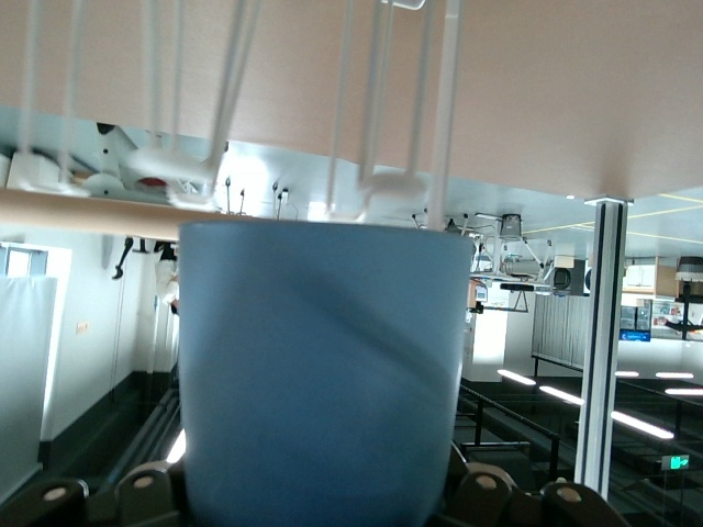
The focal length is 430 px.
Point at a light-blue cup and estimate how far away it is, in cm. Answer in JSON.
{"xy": [319, 373], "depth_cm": 8.9}
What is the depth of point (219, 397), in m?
0.094
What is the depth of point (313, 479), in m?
0.091
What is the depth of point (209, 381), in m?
0.095
